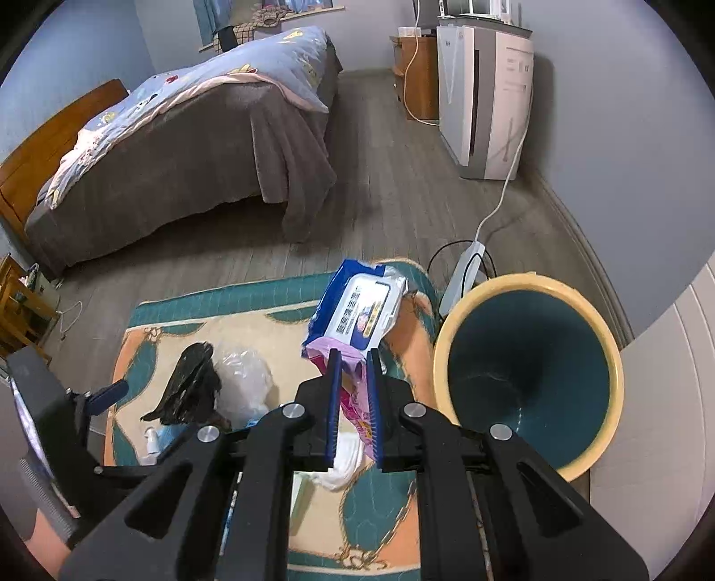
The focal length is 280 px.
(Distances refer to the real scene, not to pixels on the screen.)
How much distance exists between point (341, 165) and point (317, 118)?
280 millimetres

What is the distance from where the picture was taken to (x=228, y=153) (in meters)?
0.598

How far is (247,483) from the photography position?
0.157 ft

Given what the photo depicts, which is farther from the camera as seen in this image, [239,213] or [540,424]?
[239,213]

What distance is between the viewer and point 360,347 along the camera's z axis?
0.276m

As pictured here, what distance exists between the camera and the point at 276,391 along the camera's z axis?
30.2 cm

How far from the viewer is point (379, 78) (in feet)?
6.907

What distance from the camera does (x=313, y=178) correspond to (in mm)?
760

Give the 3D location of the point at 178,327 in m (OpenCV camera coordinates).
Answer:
(-0.275, 0.055, 0.364)

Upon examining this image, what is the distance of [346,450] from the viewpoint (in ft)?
0.797

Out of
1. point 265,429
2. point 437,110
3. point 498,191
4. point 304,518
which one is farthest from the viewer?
point 437,110

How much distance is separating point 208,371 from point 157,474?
0.219m

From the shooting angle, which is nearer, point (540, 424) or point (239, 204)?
point (540, 424)

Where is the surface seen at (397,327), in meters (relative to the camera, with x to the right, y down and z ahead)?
(0.051, 0.041, 0.321)

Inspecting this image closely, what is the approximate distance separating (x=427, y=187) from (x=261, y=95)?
1.995 feet

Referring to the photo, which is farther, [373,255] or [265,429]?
[373,255]

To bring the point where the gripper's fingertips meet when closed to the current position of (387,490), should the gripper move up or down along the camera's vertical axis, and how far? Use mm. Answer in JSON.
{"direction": "down", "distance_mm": 156}

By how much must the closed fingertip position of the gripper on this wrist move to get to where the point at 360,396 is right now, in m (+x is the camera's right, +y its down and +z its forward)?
(0.003, 0.030, 0.038)

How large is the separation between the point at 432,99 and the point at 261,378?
59.63 inches

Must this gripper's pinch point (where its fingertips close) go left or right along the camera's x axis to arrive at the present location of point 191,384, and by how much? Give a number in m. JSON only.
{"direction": "left", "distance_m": 0.157}

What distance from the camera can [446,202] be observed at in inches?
31.98

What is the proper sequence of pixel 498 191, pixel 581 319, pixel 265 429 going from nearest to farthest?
pixel 265 429
pixel 581 319
pixel 498 191

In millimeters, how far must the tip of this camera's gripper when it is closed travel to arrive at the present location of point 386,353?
182

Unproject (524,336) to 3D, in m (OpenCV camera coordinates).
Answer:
(0.262, 0.067, 0.360)

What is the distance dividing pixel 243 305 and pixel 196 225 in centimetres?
78.8

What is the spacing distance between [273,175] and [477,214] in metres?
0.602

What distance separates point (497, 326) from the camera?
0.355 meters
